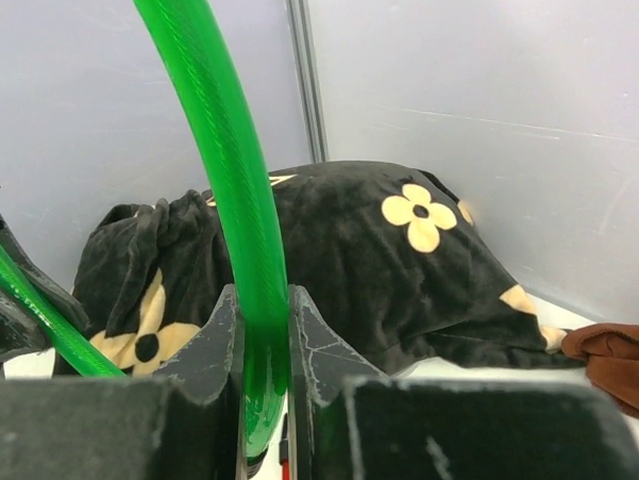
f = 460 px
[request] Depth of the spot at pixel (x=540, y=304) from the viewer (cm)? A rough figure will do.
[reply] 68 centimetres
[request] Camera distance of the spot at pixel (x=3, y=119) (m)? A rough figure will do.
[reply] 0.64 metres
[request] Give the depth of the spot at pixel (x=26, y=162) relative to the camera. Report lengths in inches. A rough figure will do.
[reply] 27 inches
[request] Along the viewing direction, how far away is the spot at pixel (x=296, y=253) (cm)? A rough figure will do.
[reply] 57 centimetres
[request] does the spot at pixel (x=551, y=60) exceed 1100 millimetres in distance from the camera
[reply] No
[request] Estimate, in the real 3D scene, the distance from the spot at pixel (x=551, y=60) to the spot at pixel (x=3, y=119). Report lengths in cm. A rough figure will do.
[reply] 76 centimetres
